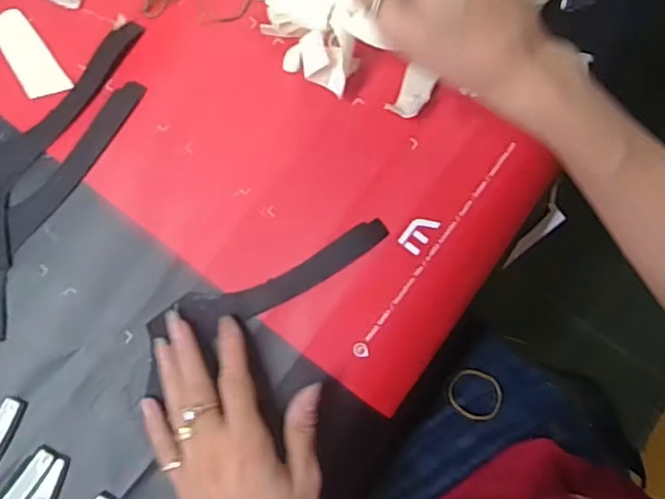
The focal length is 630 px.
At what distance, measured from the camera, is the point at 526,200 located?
1.457 ft

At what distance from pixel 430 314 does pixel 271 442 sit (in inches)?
5.23

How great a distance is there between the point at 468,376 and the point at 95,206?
1.105 feet

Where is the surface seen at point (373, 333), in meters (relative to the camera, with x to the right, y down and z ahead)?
(0.027, 0.055, 0.417)

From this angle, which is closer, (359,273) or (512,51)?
(512,51)

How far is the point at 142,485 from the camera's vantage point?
0.412 metres

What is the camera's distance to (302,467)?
1.253 feet

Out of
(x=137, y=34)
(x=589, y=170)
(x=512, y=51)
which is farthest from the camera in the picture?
(x=137, y=34)

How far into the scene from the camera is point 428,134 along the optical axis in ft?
1.394

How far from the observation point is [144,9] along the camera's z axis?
16.88 inches

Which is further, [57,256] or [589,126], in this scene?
[57,256]

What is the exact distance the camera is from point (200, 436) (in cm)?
38.2

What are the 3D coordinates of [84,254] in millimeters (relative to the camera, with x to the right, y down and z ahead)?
(-163, 3, 419)

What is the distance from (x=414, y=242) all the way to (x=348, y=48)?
13.4cm

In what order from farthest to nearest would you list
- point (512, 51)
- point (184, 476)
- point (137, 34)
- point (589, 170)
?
1. point (137, 34)
2. point (184, 476)
3. point (589, 170)
4. point (512, 51)

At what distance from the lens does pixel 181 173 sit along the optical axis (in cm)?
42.6

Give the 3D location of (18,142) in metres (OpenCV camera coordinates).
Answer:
(-0.211, -0.072, 0.424)

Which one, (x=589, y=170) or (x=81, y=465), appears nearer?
(x=589, y=170)

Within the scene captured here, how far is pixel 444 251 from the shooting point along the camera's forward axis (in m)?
0.423

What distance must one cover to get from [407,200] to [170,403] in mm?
199

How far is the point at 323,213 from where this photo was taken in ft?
1.388

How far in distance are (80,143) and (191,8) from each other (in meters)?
0.120

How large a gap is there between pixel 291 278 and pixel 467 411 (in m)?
0.212
